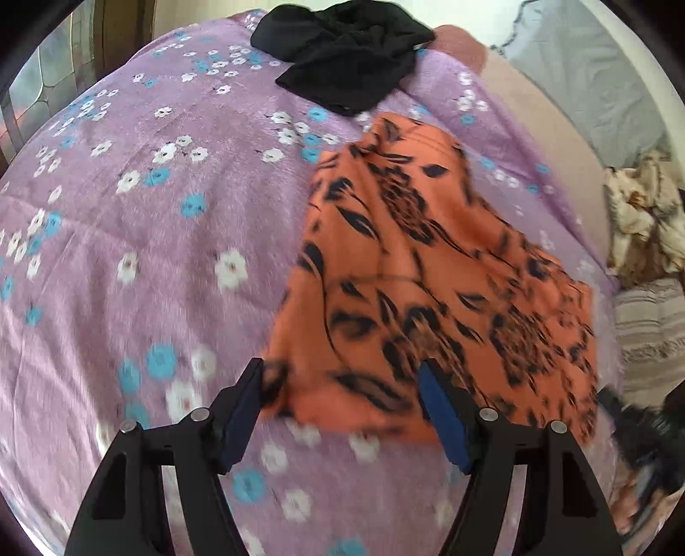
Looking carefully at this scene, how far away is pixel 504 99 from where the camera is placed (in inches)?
11.54

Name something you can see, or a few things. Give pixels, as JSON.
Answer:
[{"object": "orange garment", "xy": [429, 265]}, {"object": "crumpled black garment", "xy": [343, 55]}, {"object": "purple flowered bedspread", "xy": [150, 214]}, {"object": "striped cloth", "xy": [650, 325]}, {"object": "grey sheet", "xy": [579, 65]}]
